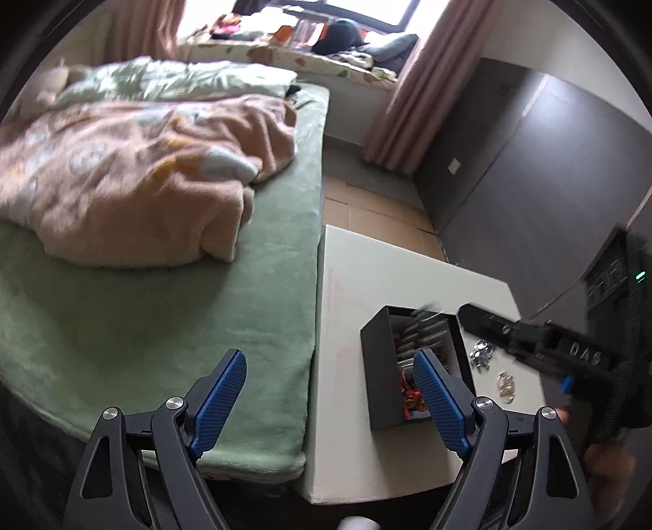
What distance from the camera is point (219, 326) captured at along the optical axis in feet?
0.772

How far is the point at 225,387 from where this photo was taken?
0.286ft

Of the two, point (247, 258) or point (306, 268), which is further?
point (306, 268)

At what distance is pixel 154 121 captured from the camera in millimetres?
291

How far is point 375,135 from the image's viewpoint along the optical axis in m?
1.424

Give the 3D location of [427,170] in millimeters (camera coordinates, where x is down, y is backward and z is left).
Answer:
(-805, -1555, -709)

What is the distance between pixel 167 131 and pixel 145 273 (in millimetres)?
234

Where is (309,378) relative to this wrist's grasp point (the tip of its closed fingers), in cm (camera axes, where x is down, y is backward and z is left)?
(6.4, -11.8, 1.8)

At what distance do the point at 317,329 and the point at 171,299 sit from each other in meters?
0.165

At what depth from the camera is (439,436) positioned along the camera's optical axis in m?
0.231

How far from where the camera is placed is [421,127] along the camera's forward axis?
1377 millimetres

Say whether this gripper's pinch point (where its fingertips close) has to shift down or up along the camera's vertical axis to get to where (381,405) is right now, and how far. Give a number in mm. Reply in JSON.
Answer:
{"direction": "down", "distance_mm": 80}

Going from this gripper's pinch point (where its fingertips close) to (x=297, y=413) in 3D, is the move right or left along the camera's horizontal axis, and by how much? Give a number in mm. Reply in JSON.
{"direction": "left", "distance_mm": 28}

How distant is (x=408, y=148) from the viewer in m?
1.515

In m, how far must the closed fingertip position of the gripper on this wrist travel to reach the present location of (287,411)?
0.120

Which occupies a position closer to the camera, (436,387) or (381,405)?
(436,387)

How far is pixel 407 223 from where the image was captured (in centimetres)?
134.3

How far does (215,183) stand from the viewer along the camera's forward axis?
255 millimetres

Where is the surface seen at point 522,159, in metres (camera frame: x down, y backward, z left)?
(-0.548, -0.753, -0.859)

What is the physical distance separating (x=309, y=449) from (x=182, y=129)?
0.457m

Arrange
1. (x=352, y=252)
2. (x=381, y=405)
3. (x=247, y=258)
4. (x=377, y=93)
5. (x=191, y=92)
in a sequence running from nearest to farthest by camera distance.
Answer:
1. (x=381, y=405)
2. (x=247, y=258)
3. (x=352, y=252)
4. (x=191, y=92)
5. (x=377, y=93)

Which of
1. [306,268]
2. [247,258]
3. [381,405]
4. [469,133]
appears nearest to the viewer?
[381,405]

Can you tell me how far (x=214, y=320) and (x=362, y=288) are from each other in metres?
0.189

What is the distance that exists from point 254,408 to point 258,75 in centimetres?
92.8

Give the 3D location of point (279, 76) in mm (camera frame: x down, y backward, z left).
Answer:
(-746, -661, 174)

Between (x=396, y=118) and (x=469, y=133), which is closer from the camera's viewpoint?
(x=469, y=133)

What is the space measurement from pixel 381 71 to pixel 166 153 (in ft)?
5.527
